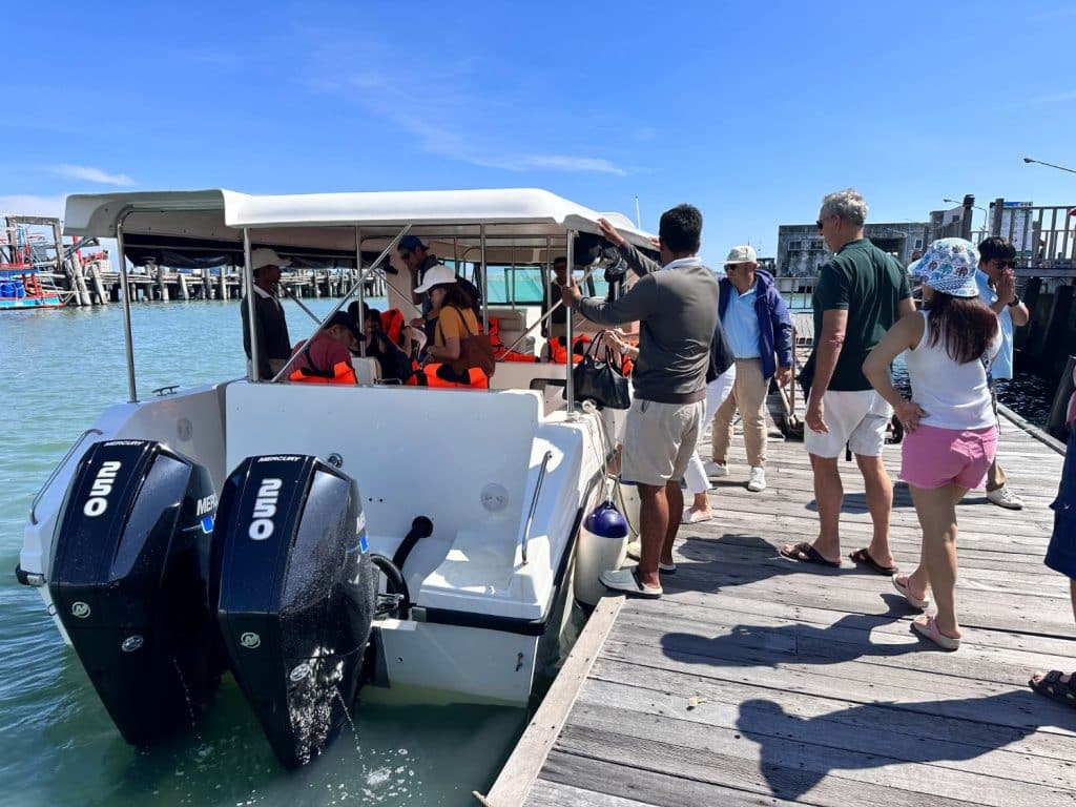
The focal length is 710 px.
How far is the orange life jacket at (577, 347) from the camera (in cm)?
586.3
